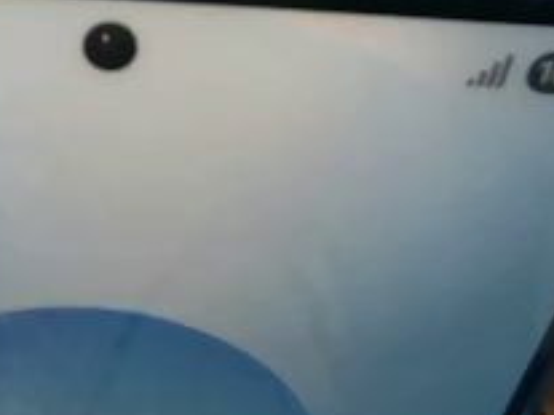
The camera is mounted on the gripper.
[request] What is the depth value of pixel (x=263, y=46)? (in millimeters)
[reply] 56 mm
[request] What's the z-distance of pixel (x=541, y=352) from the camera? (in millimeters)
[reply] 73 mm
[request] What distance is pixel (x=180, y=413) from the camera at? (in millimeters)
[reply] 72 mm
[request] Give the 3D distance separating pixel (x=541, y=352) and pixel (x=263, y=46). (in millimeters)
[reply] 35 mm
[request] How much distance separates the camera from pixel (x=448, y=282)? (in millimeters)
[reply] 68 mm
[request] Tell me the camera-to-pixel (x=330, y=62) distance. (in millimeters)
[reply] 57 mm
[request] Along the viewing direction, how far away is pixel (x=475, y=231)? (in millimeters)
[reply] 66 mm
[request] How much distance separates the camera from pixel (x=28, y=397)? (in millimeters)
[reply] 69 mm
